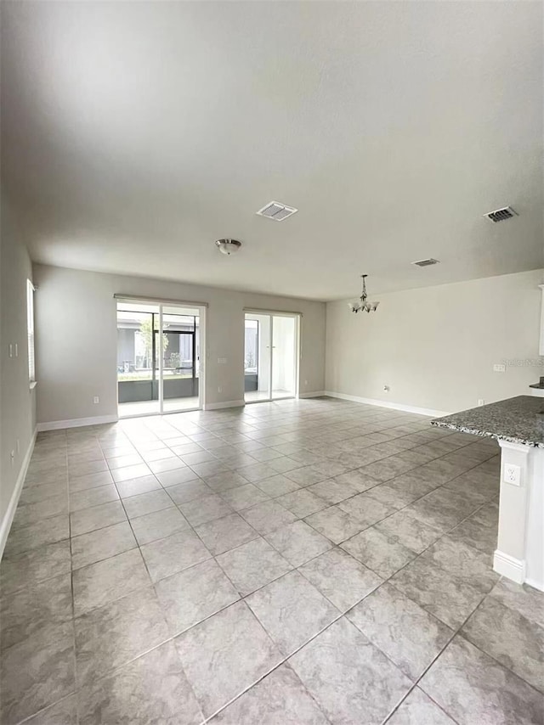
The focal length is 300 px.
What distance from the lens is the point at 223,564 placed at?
202 centimetres

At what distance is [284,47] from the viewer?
1.30m

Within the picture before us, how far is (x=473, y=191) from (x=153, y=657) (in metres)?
3.69

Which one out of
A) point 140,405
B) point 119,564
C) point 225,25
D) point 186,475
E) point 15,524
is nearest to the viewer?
point 225,25

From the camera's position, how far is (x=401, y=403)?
702 centimetres

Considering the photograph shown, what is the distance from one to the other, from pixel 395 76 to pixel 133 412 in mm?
6573

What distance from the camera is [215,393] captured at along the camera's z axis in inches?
276

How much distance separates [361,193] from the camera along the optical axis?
253cm

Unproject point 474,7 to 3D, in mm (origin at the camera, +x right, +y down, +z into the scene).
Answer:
(765, -1342, 1140)

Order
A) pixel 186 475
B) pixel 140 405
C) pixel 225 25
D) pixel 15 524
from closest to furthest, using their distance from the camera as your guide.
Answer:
pixel 225 25 → pixel 15 524 → pixel 186 475 → pixel 140 405

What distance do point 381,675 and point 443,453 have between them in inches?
136

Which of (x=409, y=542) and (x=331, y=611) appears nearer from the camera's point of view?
(x=331, y=611)

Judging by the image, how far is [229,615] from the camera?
5.37 ft

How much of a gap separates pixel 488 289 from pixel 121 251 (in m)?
6.19

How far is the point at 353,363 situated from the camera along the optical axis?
8.19 meters

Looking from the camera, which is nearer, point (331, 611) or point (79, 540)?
point (331, 611)

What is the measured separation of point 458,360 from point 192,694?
250 inches

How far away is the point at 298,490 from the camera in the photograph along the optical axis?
3.07 metres

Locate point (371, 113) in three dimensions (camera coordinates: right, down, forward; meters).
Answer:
(0.54, -1.36, 1.65)

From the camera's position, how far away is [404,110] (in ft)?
5.34

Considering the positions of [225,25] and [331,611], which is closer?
[225,25]

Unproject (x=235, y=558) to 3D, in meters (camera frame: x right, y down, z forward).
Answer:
(-0.26, 1.35, 2.08)

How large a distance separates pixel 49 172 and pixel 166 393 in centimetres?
556
